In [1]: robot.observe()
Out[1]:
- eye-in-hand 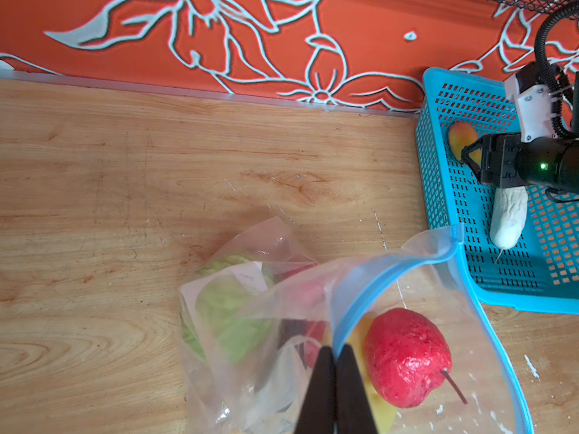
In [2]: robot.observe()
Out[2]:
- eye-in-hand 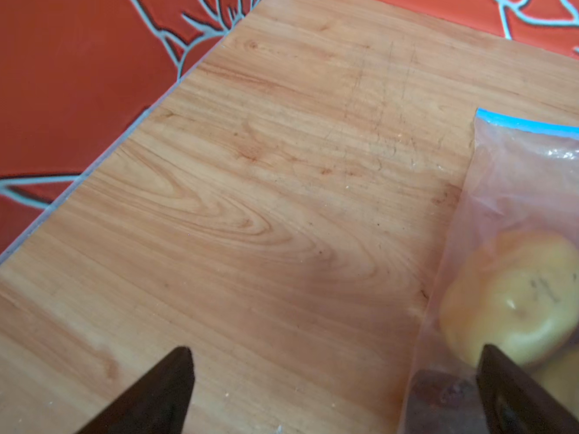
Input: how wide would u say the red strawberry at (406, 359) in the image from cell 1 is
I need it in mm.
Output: 56
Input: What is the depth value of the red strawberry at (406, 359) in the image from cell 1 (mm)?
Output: 188
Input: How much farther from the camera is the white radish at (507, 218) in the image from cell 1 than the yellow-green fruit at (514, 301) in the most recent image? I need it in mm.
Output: 304
